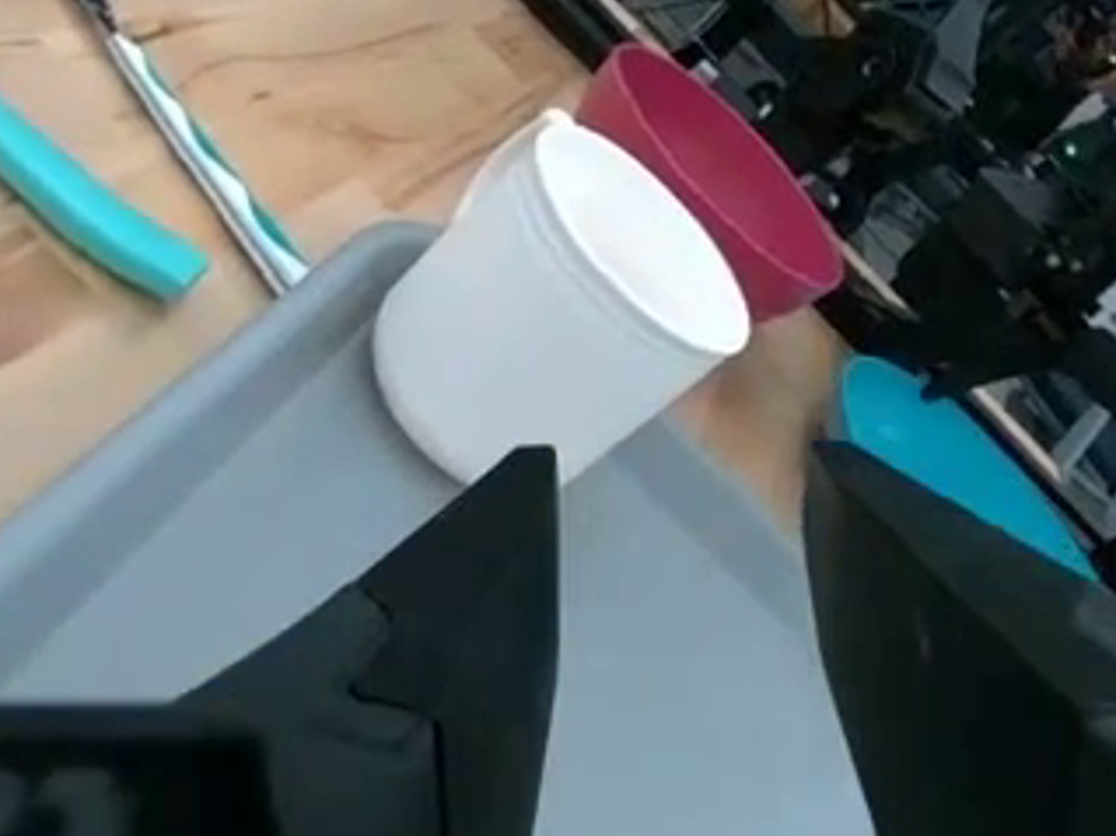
### Quick check: the cup located at [558, 306] wider than 4 cm? Return a boolean.
True

### Depth reading at the cup located at [558, 306]? In centimetres, please. Tell me briefly.
30.0 cm, roughly.

